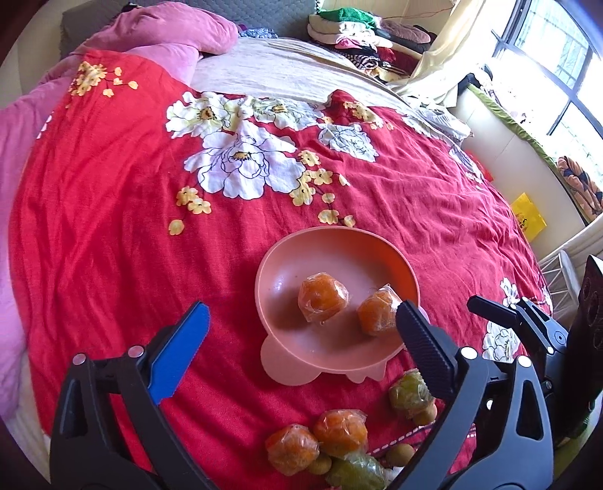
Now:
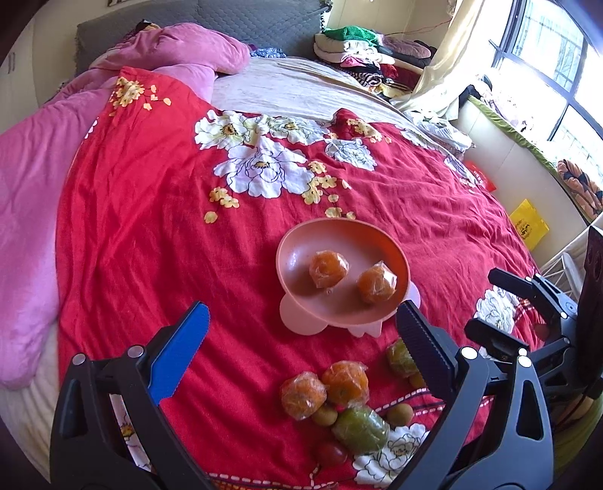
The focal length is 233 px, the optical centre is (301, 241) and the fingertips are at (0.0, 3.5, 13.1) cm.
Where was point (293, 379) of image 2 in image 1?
[280, 434]
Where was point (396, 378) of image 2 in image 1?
[397, 417]
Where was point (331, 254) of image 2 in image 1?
[327, 281]
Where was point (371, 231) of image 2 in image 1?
[375, 243]
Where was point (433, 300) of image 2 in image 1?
[443, 326]
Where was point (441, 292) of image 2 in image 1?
[452, 315]
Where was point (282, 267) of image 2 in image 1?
[263, 295]
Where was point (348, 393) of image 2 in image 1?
[344, 447]
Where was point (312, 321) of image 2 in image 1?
[302, 368]
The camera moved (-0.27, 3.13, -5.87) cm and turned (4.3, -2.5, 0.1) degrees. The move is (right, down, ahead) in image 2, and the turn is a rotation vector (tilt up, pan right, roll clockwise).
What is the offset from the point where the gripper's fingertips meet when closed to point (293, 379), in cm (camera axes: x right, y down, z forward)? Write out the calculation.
Match in image 1: (280, 434)
Lens distortion: too large to triangulate
Depth ≈ 16.9 cm
Right of the camera ≈ -0.6 cm
Down from the camera ≈ 11.4 cm
Offset = (right, down, depth) − fingertips = (-0.6, 11.4, 16.9) − (0.0, 3.5, 13.1) = (-0.6, 7.9, 3.8) cm
Is that point where the fingertips would close? no
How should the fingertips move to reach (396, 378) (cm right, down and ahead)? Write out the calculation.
Match in image 1: (397, 417)
Lens distortion: too large to triangulate
Depth ≈ 19.6 cm
Right of the camera ≈ 9.8 cm
Down from the camera ≈ 14.2 cm
Offset = (right, down, depth) − fingertips = (9.8, 14.2, 19.6) − (0.0, 3.5, 13.1) = (9.8, 10.7, 6.5) cm
Is that point where the fingertips would close? no
